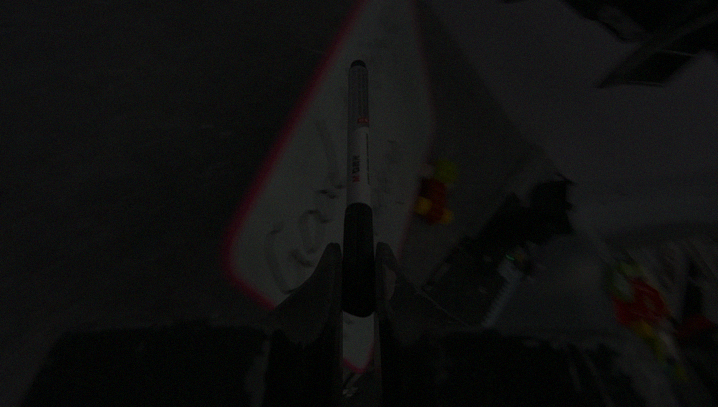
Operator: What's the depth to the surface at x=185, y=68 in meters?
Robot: 0.461 metres
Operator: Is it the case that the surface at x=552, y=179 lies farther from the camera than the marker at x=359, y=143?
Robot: Yes
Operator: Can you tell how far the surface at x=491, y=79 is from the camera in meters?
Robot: 0.833 metres
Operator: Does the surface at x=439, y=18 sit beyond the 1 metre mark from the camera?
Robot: No
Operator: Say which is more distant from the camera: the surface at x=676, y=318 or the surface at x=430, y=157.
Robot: The surface at x=676, y=318
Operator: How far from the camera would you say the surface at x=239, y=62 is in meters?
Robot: 0.504 metres
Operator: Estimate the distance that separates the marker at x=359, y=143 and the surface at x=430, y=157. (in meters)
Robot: 0.498 metres
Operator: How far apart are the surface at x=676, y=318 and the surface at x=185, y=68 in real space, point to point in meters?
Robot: 1.225 metres
